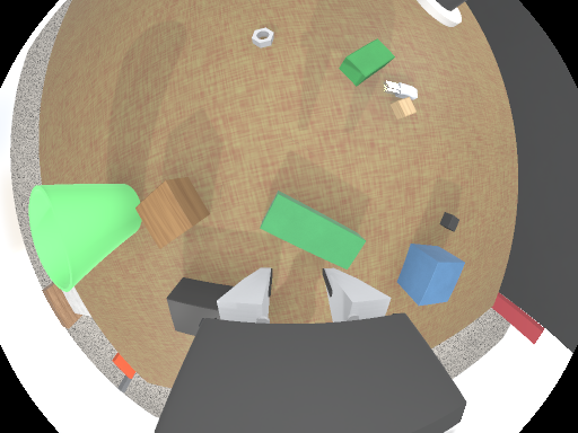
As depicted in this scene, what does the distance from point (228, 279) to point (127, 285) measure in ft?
0.555

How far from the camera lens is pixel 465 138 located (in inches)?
6.70

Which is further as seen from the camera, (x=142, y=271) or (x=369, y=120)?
(x=142, y=271)

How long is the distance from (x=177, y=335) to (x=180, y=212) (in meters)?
0.218

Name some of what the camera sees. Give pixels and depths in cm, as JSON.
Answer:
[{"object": "cup", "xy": [86, 226], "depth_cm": 9.1}, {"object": "block", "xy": [312, 230], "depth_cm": 16.5}, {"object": "cube", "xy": [403, 107], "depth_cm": 14.7}]

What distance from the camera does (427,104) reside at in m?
0.161

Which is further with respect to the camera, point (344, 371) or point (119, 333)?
point (119, 333)

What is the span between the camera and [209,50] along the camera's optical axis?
14.0cm

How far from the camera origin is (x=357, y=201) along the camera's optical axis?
186 millimetres

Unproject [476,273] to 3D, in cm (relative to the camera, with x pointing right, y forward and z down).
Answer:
(33.6, 22.6, 10.2)

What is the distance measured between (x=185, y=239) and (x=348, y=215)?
17.0cm

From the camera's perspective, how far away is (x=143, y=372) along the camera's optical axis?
0.868 feet

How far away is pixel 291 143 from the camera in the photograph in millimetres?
170

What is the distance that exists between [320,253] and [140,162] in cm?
20.9

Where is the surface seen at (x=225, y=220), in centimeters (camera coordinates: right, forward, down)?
(-6.2, 18.5, 0.4)

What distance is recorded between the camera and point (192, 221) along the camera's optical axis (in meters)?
0.144

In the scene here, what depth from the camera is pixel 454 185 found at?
0.608 feet

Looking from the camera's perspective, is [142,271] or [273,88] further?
[142,271]
